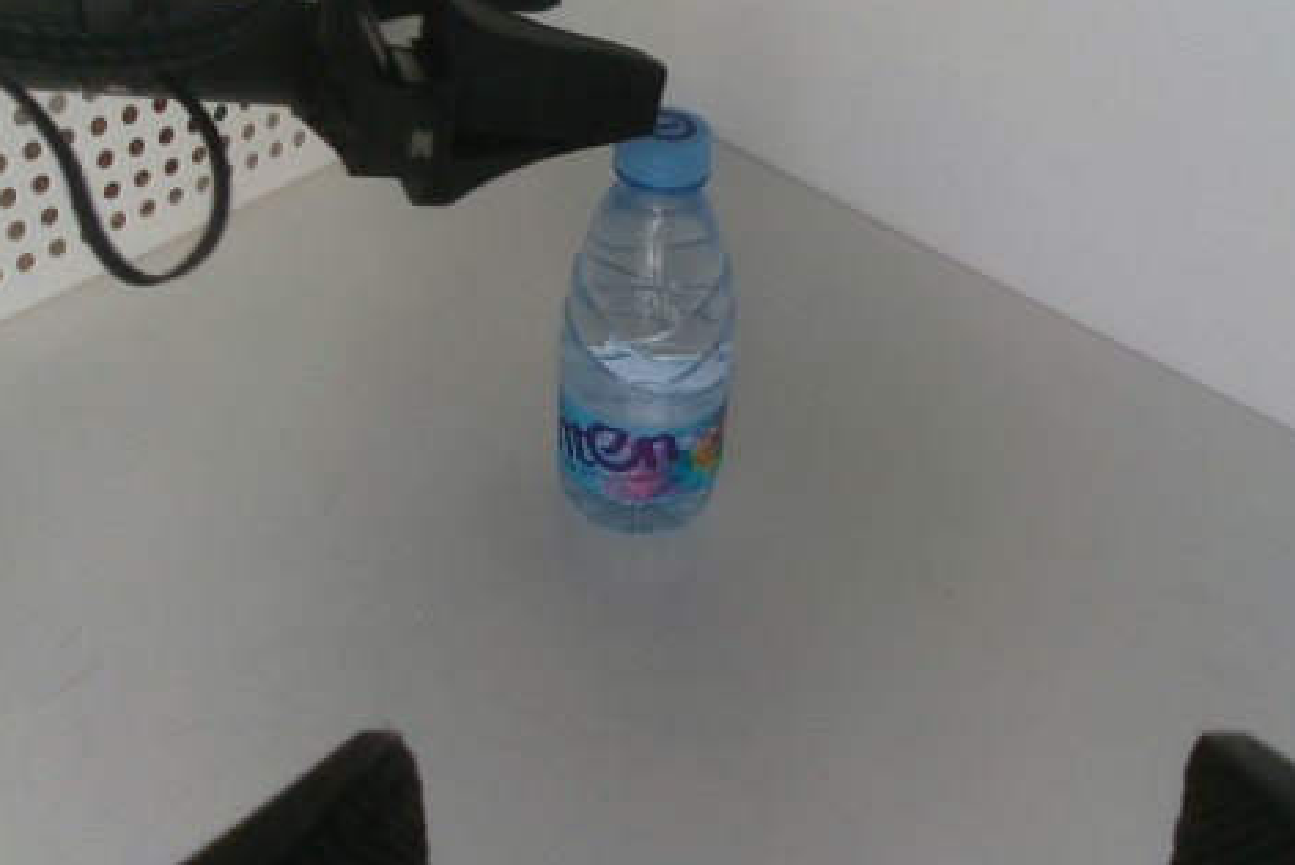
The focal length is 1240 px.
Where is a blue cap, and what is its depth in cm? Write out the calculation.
Location: (665, 157)
Opposite edges: (615, 149), (711, 149)
Size in the image = 711 - 615 = 96 px
Real size ≈ 3.2 cm
Distance = focal length · real size / size in the image = 1240 · 3.2 / 96 = 41.3 cm
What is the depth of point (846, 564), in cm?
50.4
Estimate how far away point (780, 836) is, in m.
0.407
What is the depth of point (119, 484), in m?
0.492
